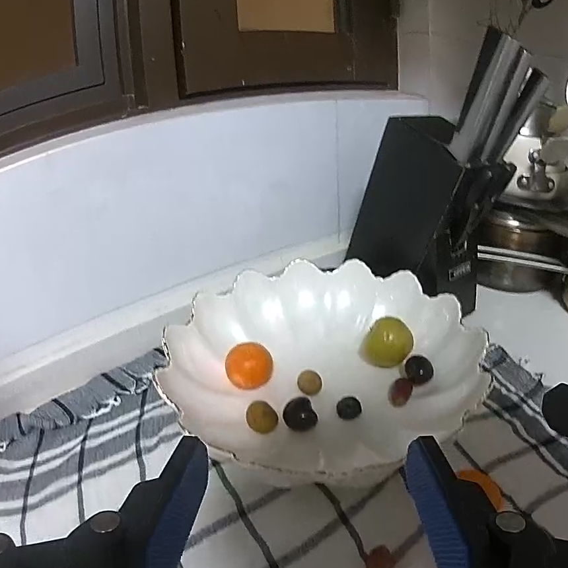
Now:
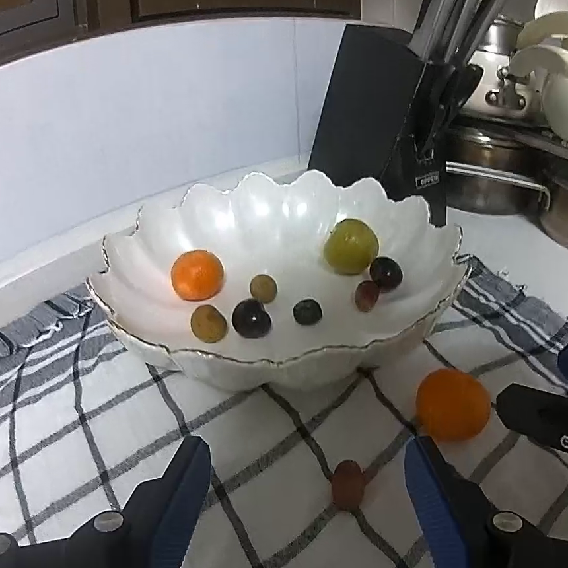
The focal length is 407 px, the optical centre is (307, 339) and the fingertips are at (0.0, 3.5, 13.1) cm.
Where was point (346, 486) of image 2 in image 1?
[378, 567]
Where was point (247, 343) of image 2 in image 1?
[295, 436]
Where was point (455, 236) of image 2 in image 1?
[482, 340]
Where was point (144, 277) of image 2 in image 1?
[202, 367]
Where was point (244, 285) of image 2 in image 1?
[292, 379]
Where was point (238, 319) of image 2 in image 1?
[288, 415]
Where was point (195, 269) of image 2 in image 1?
[248, 363]
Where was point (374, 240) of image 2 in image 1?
[409, 339]
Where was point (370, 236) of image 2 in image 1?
[406, 334]
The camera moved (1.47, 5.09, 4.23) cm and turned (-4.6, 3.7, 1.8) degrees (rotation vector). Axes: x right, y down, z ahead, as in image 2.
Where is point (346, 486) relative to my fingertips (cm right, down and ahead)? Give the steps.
In image 1: (378, 567)
Lens distortion: too large to triangulate
Depth ≈ 20.2 cm
Right of the camera ≈ 2.1 cm
Down from the camera ≈ 7.7 cm
Offset = (right, down, depth) − fingertips = (2.1, 7.7, 20.2) − (0.0, 3.5, 13.1) = (2.1, 4.2, 7.1) cm
Would the fingertips close on that exact spot? no
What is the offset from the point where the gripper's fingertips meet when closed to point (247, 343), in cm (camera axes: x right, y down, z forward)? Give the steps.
In image 1: (295, 436)
Lens distortion: small
Without the rotation = (295, 436) rotated by (4.6, -3.7, -1.8) degrees = (272, 403)
Parallax in y = 403 − 343 = 60 px
Pixels from centre = 403 − 339 = 64 px
Depth = (focal length × move down − pixels from centre × move ahead) / parallax = (407 × 5.09 − 64 × 4.23) / 60 = (2071.63 − 270.72) / 60 = 1800.91 / 60 = 30.0 cm
Right of the camera = (x − centre x) × depth / focal length = (247 − 307) × 30.0 / 407 = -4.4 cm
Down from the camera = (y − centre y) × depth / focal length = (343 − 339) × 30.0 / 407 = 0.3 cm
Offset = (right, down, depth) − fingertips = (-4.4, 0.3, 30.0) − (0.0, 3.5, 13.1) = (-4.4, -3.2, 16.9) cm
Would the fingertips close on that exact spot? no
